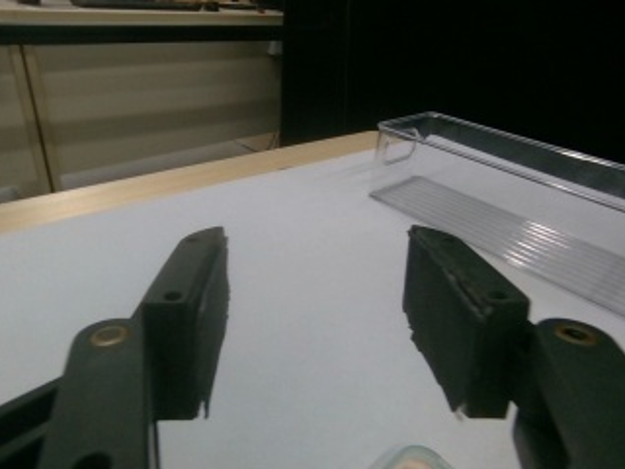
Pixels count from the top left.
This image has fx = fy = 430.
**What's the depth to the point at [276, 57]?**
174.9 cm

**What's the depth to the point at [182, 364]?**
7.2 cm

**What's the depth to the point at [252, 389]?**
21.5 cm

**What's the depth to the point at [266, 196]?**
40.7 cm

